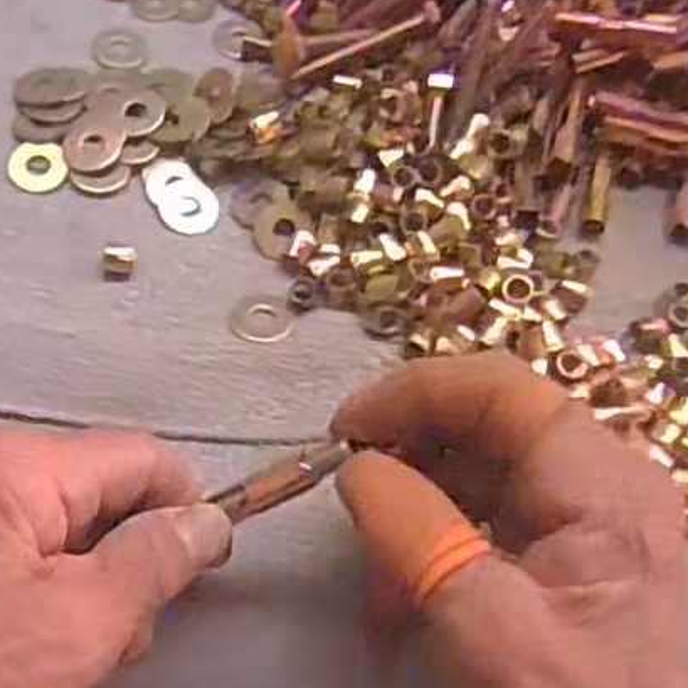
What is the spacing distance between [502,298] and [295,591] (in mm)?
116

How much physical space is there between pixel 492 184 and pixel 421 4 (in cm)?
8.5

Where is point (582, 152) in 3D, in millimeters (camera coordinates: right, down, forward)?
(85, -69, 368)

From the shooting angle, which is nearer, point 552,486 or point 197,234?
point 552,486

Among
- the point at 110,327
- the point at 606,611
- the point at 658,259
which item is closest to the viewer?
the point at 606,611

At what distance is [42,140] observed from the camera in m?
0.33

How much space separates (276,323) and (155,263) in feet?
0.15

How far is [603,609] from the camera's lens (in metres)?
0.21

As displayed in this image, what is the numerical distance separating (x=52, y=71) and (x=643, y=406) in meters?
0.24

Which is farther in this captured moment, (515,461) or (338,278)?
(338,278)

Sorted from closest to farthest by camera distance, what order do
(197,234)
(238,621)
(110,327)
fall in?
(238,621) < (110,327) < (197,234)

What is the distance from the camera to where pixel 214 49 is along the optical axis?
1.232 feet

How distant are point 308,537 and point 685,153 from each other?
206 millimetres

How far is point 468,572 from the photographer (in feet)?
0.69

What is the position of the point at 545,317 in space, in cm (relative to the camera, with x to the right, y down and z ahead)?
(6.6, -0.8, 32.9)

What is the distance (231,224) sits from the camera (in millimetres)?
330

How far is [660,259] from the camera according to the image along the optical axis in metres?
0.36

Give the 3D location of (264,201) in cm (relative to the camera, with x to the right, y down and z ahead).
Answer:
(-2.9, -5.1, 33.8)

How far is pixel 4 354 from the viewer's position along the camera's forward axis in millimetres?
278

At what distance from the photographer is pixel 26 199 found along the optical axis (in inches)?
12.50

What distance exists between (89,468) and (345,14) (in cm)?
23.8

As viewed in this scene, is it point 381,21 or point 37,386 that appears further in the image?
point 381,21

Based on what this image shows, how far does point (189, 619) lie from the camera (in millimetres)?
264
